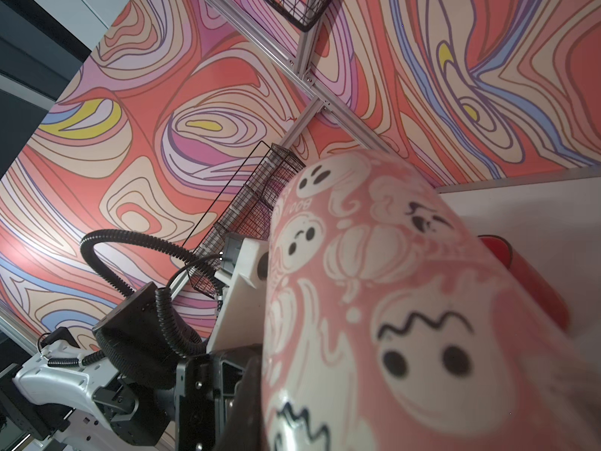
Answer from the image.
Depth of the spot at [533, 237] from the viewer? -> That's 14.7 in.
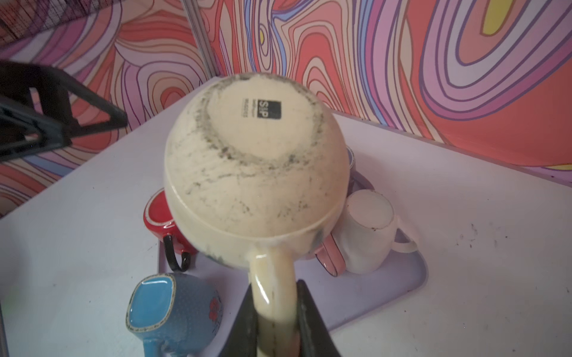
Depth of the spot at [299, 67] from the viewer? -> That's 21.8 in.
